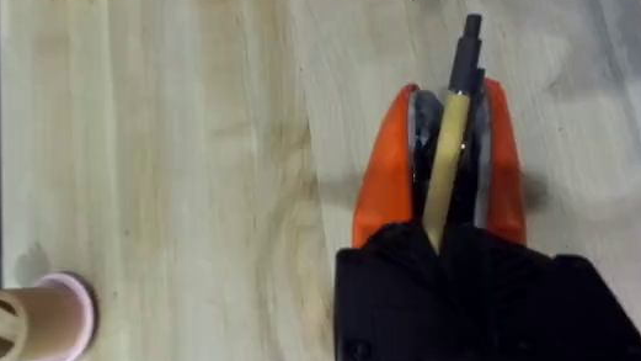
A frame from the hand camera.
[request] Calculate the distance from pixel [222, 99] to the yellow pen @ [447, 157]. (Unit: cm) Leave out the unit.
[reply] 25.3
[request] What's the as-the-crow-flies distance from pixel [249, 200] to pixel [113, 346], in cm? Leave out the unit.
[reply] 17.1
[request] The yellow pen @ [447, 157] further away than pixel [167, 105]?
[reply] no
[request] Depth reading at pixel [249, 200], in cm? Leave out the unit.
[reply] 36.8
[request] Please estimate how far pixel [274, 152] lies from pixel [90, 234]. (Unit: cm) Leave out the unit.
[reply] 18.6
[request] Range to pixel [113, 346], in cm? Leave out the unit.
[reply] 37.6
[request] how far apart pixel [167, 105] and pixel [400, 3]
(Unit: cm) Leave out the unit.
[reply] 21.7
